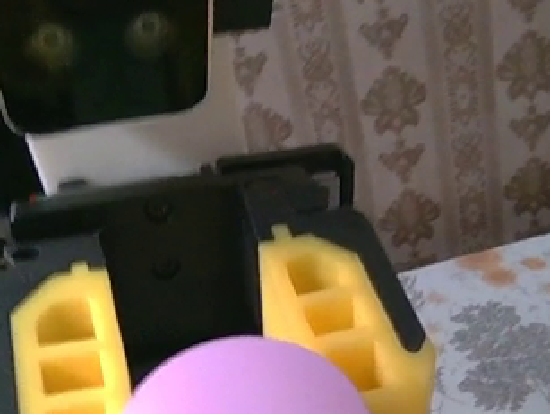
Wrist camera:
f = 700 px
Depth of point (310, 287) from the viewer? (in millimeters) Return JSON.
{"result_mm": 156}
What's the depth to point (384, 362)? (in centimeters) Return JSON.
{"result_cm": 13.2}
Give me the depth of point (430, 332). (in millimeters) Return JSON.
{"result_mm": 639}
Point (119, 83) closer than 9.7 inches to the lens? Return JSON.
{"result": true}
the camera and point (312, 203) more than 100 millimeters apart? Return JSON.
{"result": true}
